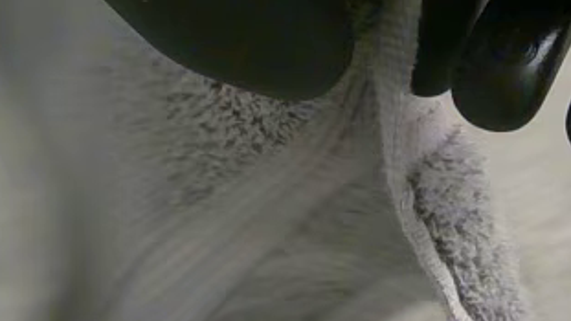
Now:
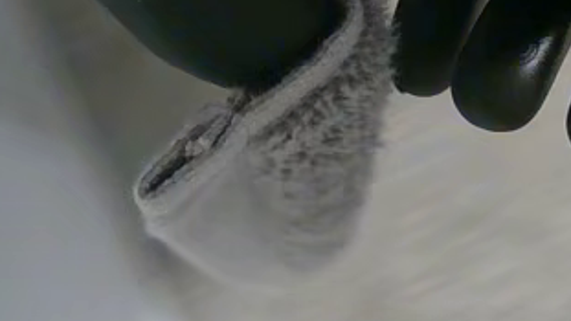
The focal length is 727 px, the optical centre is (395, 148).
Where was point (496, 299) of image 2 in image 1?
out of view
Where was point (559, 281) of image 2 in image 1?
out of view
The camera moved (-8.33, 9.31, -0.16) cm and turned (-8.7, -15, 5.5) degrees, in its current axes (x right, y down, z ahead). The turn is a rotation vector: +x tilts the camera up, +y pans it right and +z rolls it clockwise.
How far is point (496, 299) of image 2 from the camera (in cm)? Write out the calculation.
Match in image 1: out of view, so can't triangulate
Depth: about 55.1 cm
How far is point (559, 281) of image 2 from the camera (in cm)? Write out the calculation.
Match in image 1: out of view, so can't triangulate
Depth: about 54.6 cm
